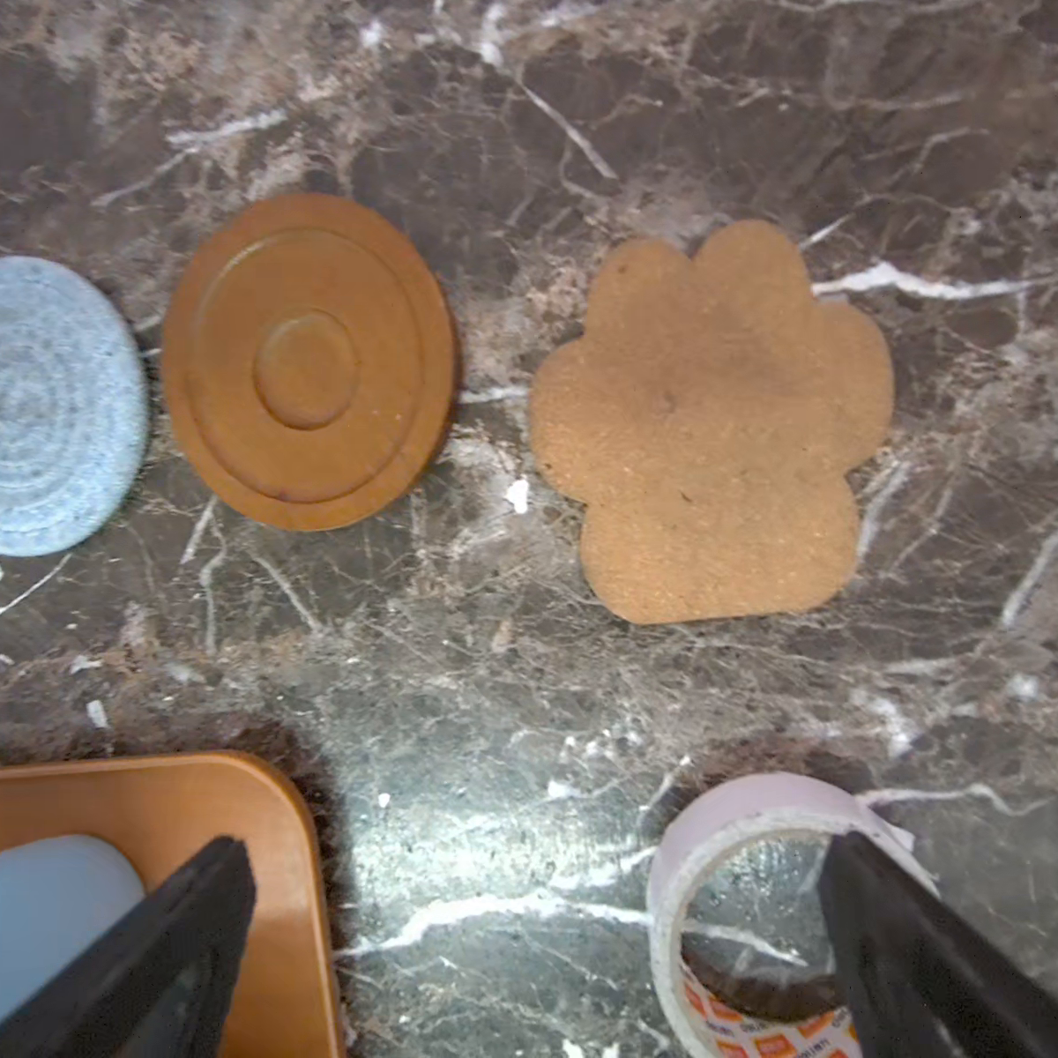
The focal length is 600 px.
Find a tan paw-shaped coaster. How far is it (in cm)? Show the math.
Position in the image: (711, 409)
Endpoints: (533, 438), (891, 404)
Apparent span = sqrt((891 - 533)^2 + (438 - 404)^2) = 360 px
Real span: about 11.6 cm
Distance = focal length * real span / apparent span = 600 * 11.6 / 360 = 19.3 cm
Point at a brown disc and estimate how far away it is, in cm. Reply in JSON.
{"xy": [305, 336], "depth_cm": 21.2}
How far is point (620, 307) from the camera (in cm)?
19.8
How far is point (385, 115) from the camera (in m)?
0.21
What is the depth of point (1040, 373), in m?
0.19
